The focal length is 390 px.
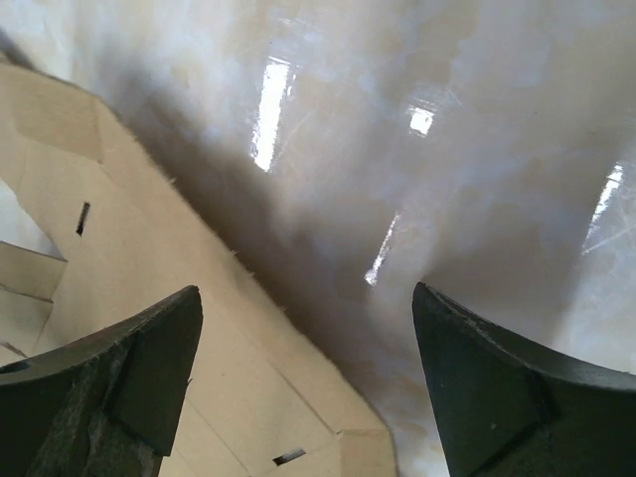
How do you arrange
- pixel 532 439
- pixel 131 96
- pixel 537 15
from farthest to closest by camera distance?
pixel 131 96 > pixel 537 15 > pixel 532 439

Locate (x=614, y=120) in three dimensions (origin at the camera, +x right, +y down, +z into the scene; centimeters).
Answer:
(8.4, -3.4, 10.9)

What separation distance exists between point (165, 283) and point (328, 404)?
108mm

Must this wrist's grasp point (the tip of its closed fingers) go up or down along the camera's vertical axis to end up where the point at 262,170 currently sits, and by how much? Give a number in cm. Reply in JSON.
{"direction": "up", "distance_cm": 5.0}

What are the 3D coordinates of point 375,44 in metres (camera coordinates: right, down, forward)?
(0.019, -0.066, 0.130)

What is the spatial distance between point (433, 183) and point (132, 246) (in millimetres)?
164

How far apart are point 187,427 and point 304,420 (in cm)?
9.4

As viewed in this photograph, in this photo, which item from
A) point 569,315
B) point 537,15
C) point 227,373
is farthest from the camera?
point 227,373

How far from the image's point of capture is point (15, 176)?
24.2 cm

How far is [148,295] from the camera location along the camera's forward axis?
222 millimetres

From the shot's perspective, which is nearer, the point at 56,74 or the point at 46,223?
the point at 56,74

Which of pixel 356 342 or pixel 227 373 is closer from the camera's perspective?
pixel 356 342

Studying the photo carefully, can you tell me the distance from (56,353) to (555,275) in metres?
0.144

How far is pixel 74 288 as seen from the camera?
0.253 metres

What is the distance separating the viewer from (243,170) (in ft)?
0.552

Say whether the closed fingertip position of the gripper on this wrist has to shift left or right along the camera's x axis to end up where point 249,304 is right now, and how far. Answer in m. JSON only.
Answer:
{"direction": "left", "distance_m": 0.029}

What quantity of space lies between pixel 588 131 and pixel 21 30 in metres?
0.260

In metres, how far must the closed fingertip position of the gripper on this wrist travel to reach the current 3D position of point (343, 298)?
0.024

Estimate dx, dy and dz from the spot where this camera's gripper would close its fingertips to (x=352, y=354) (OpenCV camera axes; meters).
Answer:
(0.019, 0.030, 0.026)

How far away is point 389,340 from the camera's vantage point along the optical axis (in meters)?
0.164

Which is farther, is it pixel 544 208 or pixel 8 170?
pixel 8 170

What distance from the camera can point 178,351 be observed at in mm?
121

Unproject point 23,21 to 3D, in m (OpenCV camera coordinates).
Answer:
(-0.150, -0.112, 0.197)

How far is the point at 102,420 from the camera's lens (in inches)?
3.07

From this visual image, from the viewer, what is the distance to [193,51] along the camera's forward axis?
16.0cm

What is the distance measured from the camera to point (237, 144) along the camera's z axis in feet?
0.543

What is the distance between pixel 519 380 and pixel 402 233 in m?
0.078
